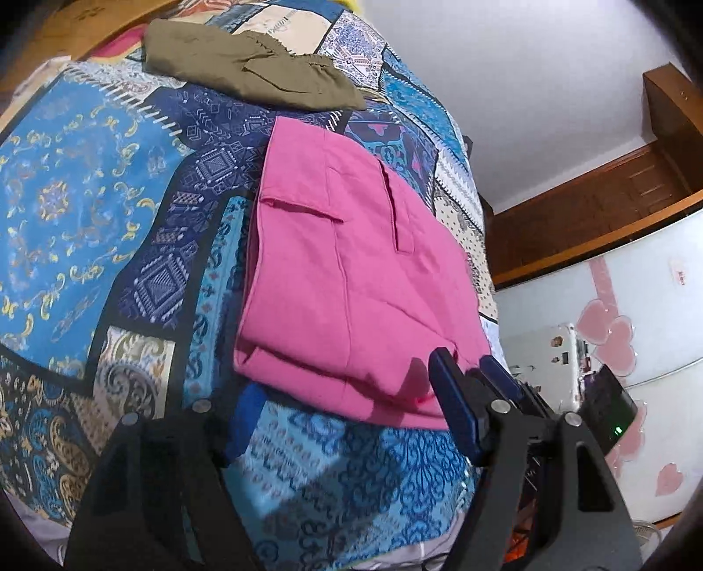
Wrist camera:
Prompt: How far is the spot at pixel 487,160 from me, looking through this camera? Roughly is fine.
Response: 182 cm

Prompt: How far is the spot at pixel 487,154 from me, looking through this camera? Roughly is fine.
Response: 176 cm

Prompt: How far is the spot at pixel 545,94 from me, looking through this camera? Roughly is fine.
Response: 111 cm

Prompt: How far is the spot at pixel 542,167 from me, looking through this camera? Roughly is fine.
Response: 173 cm

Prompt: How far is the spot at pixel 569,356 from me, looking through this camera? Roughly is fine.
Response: 73 cm

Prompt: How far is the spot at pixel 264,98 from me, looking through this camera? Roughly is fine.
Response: 27 cm

